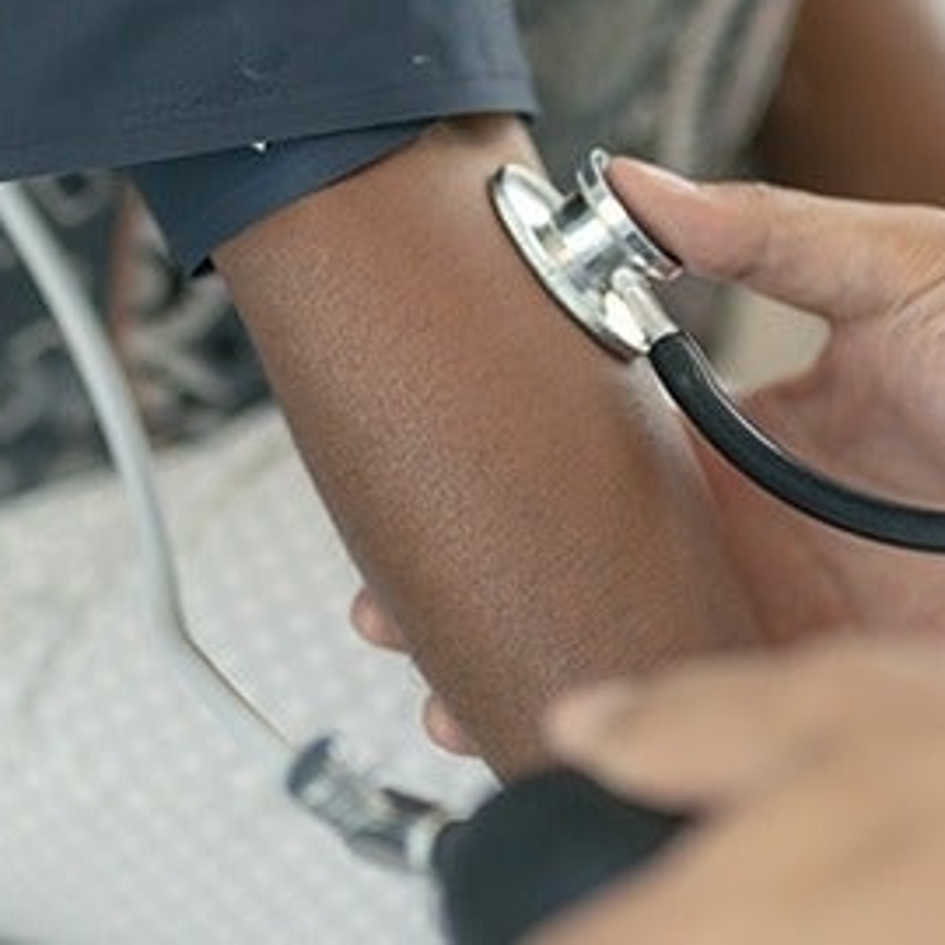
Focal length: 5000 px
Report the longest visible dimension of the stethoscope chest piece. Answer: 4.5 centimetres
